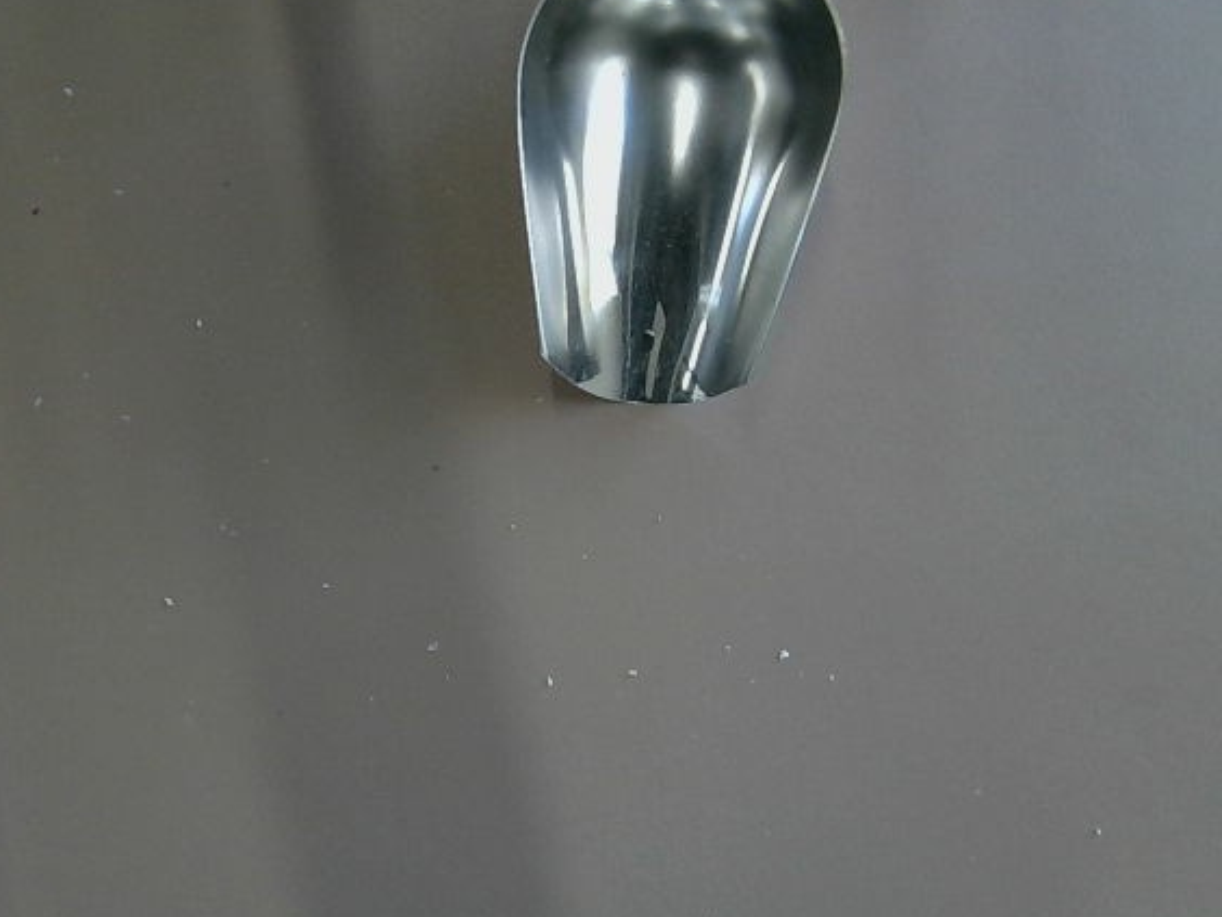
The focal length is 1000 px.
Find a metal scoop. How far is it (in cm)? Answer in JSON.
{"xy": [681, 63], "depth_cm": 30.9}
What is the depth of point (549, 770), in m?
0.350
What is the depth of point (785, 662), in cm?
34.2
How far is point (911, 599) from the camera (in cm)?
33.9
